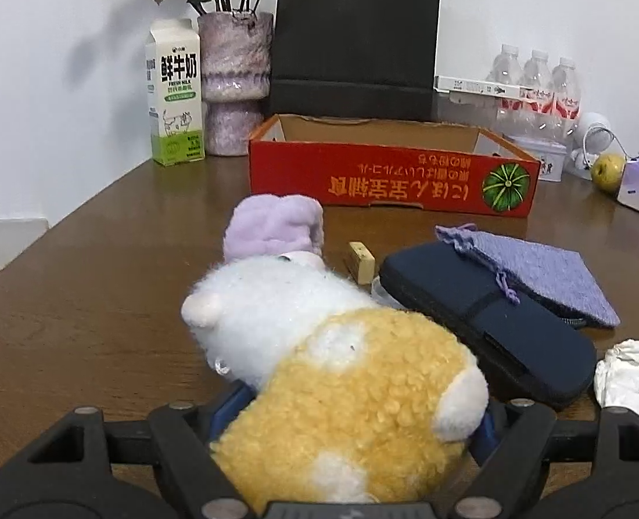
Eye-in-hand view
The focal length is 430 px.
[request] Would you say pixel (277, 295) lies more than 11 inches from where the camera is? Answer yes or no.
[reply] No.
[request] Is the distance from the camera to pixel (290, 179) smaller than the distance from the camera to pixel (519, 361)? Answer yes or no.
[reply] No.
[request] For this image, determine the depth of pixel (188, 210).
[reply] Roughly 18.3 inches.
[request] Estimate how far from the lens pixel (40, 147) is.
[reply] Roughly 31.7 inches.
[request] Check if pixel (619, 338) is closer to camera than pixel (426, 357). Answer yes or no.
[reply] No.
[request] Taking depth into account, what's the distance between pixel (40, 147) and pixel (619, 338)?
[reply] Roughly 41.7 inches.
